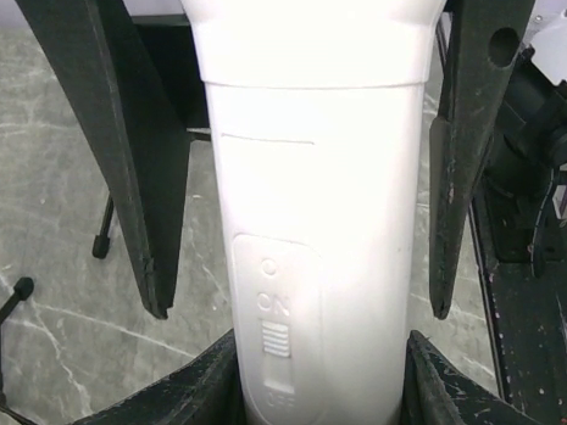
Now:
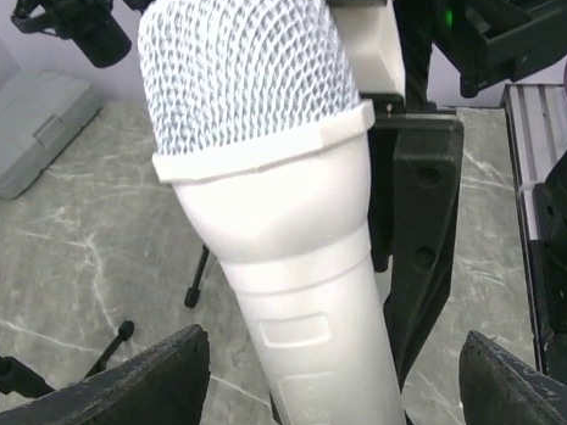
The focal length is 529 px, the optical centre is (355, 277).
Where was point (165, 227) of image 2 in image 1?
[63, 170]
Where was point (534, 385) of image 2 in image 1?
on the gripper
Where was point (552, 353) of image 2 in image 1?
[498, 284]
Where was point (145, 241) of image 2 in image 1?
[40, 187]
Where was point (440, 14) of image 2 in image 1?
moved
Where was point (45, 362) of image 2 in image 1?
out of view
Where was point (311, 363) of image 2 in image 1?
moved
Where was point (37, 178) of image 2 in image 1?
out of view
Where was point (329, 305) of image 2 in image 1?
moved
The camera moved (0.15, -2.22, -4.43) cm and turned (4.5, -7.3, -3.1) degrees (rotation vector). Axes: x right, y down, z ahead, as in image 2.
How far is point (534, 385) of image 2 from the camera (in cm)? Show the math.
In image 1: it moves with the camera, so can't triangulate
Estimated depth ≈ 10.2 cm
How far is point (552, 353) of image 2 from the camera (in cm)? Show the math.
In image 1: (498, 284)
Lens distortion: small
Without the rotation = (498, 284) rotated by (-4.5, 7.3, 3.1) degrees = (572, 337)
Parallax in x = 572 − 552 = 20 px
Pixels from centre = 572 − 355 = 217 px
Depth = (focal length × move right − pixels from centre × move ahead) ÷ parallax = (529 × 0.15 − 217 × (-4.43)) ÷ 20 = (79.35 − (-961.31)) ÷ 20 = 1040.66 ÷ 20 = 52.0 cm
